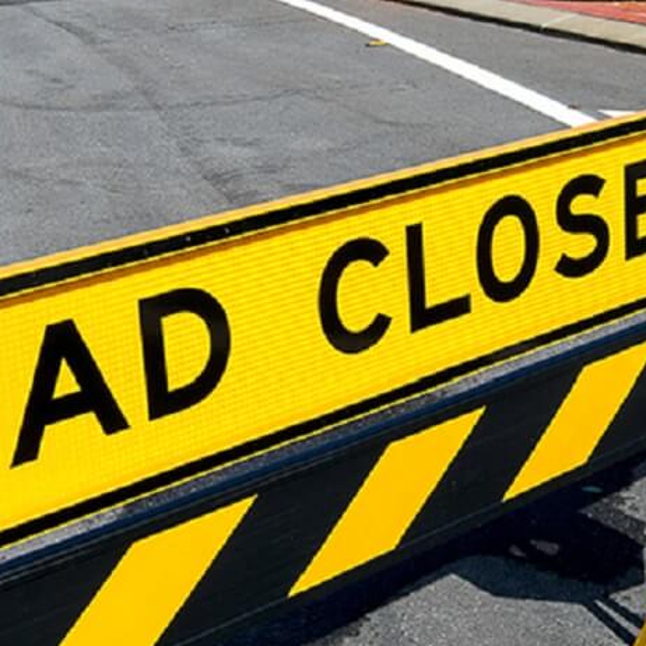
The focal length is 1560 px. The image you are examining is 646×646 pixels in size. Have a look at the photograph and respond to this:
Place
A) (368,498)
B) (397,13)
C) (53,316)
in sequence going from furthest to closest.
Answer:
(397,13)
(368,498)
(53,316)

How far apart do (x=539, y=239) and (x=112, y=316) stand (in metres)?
1.04

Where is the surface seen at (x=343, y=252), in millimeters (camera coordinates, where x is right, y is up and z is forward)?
(36, 126, 2806)

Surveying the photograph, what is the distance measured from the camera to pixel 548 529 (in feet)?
16.4

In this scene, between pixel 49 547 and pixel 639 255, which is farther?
pixel 639 255

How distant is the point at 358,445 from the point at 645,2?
637 inches

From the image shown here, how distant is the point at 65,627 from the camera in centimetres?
251

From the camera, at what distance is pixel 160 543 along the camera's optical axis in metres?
2.60

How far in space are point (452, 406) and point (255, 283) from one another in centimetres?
55

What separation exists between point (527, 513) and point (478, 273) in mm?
2165

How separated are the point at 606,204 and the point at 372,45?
1171 centimetres

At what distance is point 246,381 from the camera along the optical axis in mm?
2717

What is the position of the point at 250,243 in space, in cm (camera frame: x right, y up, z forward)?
(-12, 13, 266)

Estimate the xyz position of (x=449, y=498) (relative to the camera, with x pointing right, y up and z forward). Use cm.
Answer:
(25, -35, 309)

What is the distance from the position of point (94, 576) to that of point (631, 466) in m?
3.26

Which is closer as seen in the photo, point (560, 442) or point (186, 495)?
point (186, 495)

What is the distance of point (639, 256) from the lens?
3394mm

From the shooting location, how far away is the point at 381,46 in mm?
14660

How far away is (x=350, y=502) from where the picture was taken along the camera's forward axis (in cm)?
290

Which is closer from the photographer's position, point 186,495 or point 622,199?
point 186,495

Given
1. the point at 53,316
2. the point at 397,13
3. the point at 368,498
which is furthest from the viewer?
the point at 397,13

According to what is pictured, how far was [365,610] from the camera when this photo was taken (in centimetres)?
449

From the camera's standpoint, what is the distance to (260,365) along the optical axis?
8.98 ft
